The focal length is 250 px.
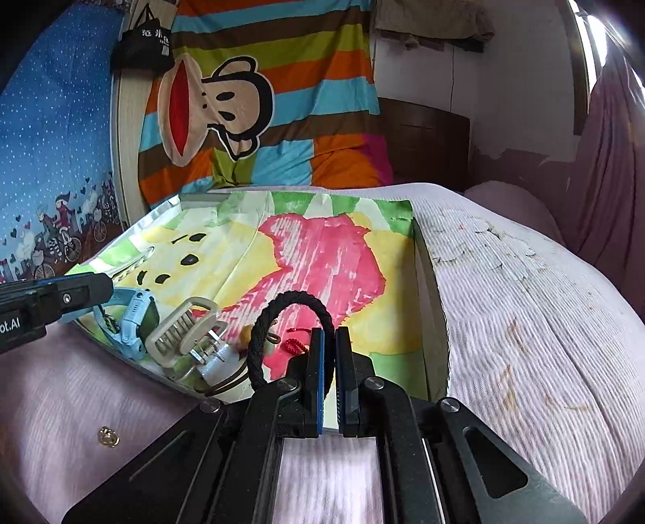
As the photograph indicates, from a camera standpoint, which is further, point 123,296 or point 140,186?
point 140,186

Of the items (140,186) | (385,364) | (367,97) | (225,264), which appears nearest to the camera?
(385,364)

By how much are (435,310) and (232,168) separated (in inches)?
45.72

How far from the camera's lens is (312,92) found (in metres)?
1.06

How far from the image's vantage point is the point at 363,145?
1143 mm

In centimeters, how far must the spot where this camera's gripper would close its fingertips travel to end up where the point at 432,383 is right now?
7.8

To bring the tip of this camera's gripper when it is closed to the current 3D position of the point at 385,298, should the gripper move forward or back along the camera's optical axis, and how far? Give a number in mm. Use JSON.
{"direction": "forward", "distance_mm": 87}

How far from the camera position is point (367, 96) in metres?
1.10

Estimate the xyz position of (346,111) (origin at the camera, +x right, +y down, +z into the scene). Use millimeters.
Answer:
(119, -841, 1099)

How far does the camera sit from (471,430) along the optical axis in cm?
5.2

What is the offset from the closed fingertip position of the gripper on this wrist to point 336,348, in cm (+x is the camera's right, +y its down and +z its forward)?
(0.4, -0.5, -2.9)

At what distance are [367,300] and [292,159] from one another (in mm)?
1005

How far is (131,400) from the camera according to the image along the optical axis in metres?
0.12

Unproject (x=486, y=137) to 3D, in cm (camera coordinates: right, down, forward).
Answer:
(99.3, -82.5, 110.7)

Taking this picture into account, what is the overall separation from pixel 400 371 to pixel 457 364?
0.150 ft

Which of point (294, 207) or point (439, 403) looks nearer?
point (439, 403)

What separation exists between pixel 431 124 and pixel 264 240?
4.823 feet

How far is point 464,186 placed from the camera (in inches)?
53.92

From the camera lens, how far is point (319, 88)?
1.04 metres

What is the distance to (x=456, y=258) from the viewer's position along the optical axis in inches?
9.70

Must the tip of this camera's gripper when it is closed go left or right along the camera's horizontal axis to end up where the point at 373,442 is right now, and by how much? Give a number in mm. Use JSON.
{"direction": "right", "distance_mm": 28}

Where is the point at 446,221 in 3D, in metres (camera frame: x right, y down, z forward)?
(0.160, -0.066, 0.294)

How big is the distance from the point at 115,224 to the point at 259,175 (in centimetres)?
74.9

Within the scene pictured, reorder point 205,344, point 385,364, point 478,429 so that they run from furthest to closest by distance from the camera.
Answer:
1. point 385,364
2. point 205,344
3. point 478,429

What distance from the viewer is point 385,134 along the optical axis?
1.27m

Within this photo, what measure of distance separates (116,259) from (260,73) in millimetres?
1370

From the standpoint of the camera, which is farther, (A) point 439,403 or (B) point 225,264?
(B) point 225,264
